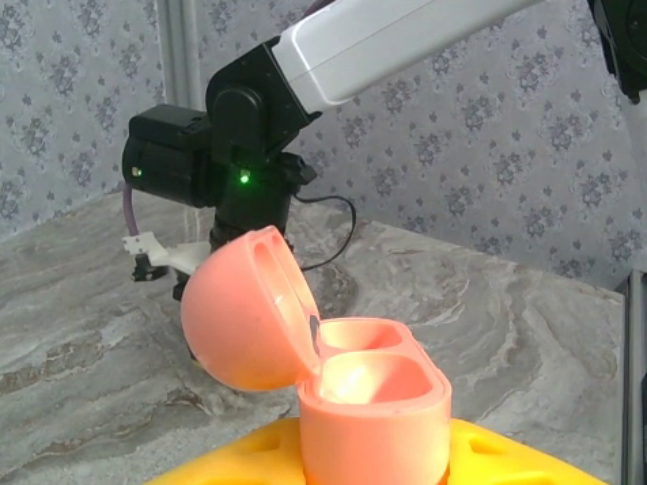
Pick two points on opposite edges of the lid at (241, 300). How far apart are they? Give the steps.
Actual size ≈ 2.0 cm
Edge pixels: (216, 250), (284, 386)
Size in the image = sqrt((284 - 216)^2 + (386 - 250)^2) = 152 px
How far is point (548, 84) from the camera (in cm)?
66.1
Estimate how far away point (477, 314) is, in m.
0.604
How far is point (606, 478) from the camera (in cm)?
43.3
